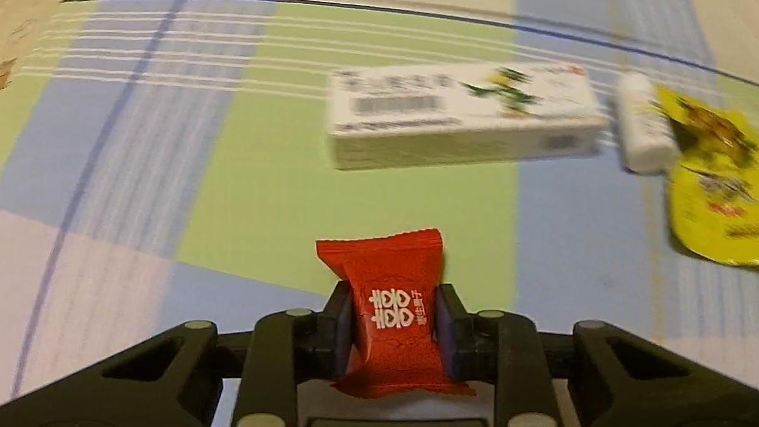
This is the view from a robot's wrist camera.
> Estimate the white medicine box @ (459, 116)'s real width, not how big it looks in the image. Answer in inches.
1.9 inches
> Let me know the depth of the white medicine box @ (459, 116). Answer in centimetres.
19.8 centimetres
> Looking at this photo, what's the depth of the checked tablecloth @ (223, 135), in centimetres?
22.3 centimetres
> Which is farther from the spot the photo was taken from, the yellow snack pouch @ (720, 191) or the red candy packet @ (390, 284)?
The yellow snack pouch
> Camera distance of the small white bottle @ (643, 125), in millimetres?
202 millimetres
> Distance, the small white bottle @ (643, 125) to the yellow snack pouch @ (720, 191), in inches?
2.2 inches
